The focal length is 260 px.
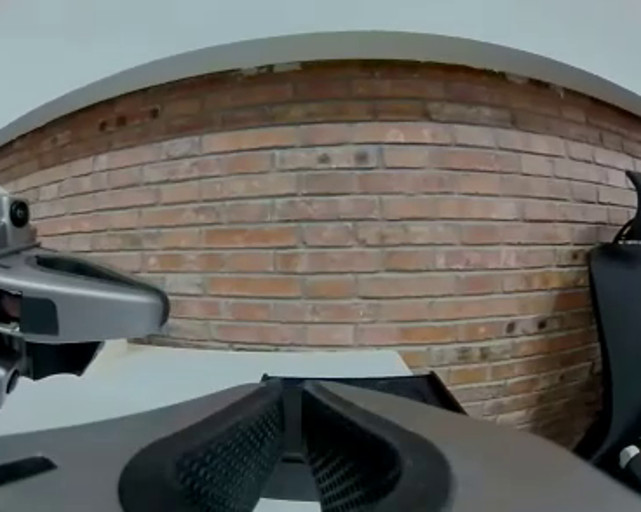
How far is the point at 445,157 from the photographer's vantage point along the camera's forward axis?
1.957ft

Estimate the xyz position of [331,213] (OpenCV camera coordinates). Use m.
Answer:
(0.027, -0.099, 0.610)

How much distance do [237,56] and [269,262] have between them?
1.609 feet

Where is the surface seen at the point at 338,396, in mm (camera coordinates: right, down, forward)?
(8, 54, 95)

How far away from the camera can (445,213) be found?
1.989ft

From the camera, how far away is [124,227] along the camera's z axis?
62.2 cm

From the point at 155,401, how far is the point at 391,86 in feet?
2.809

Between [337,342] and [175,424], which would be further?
[337,342]

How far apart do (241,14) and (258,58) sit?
0.348 feet

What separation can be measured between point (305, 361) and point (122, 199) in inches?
26.16

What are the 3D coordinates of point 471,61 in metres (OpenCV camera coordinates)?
(0.377, -0.465, 0.514)

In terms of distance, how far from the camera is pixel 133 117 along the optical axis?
23.50 inches

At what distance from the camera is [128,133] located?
60.1cm

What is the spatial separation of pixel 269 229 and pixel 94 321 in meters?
0.521

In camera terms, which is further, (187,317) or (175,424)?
(187,317)

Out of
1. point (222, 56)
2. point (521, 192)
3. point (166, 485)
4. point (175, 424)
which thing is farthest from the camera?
point (521, 192)

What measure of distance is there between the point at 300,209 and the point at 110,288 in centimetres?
51.8

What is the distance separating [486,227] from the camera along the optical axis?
23.91 inches

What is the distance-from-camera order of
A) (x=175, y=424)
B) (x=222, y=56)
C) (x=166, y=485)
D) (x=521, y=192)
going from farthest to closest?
(x=521, y=192) → (x=222, y=56) → (x=175, y=424) → (x=166, y=485)

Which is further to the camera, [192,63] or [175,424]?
[192,63]

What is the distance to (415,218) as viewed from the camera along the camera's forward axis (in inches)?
23.95

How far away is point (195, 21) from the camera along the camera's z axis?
0.433 metres

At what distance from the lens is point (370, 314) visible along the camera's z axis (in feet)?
2.057
